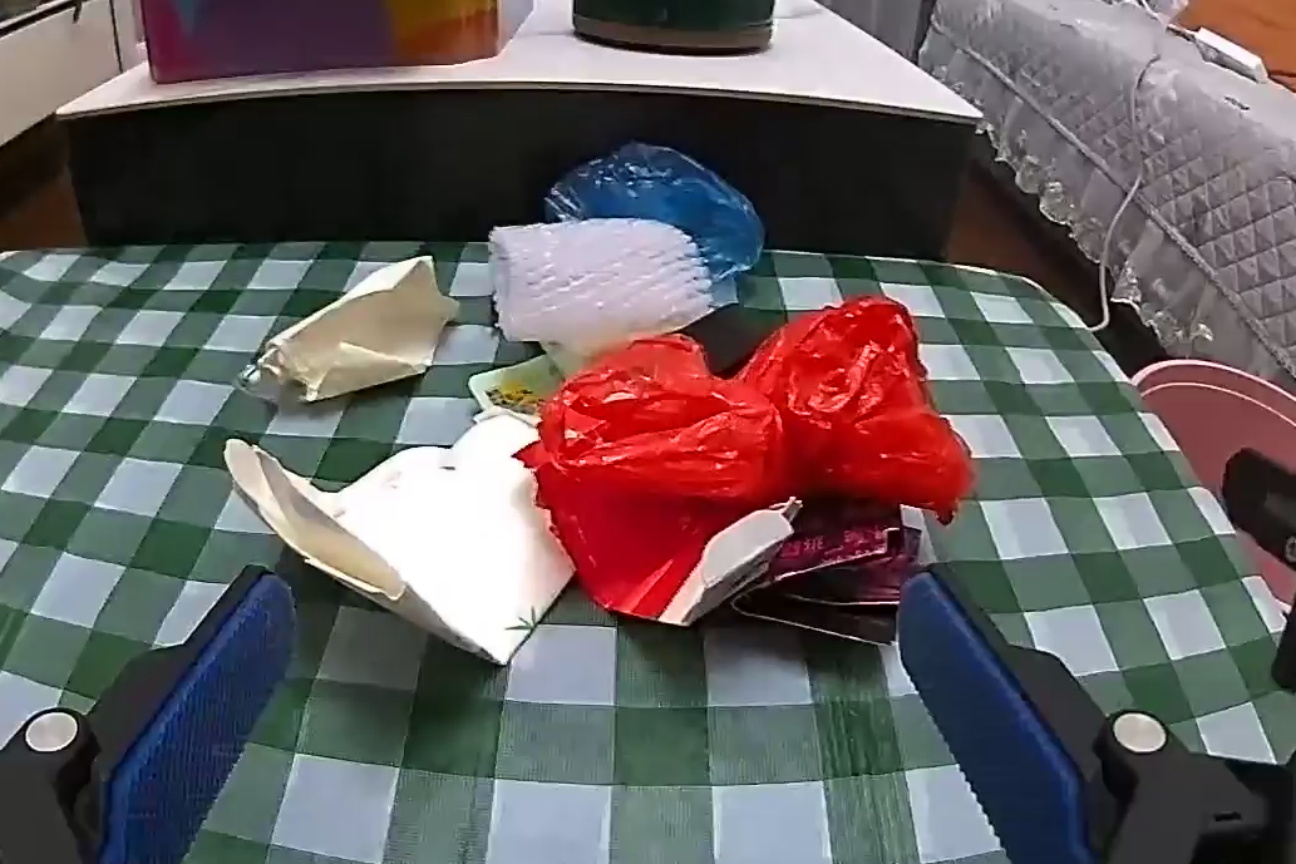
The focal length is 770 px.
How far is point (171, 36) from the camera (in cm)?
41.7
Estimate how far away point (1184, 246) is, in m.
0.769
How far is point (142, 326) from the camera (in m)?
0.371
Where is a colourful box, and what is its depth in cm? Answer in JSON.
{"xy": [323, 0], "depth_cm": 40.5}
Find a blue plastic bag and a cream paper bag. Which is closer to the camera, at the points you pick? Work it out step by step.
Blue plastic bag: pixel (674, 201), depth ≈ 39.6 cm
Cream paper bag: pixel (361, 327), depth ≈ 32.8 cm
Depths: 32.8 < 39.6
Closer to the camera: cream paper bag
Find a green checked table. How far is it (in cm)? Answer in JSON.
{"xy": [600, 853], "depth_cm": 17.4}
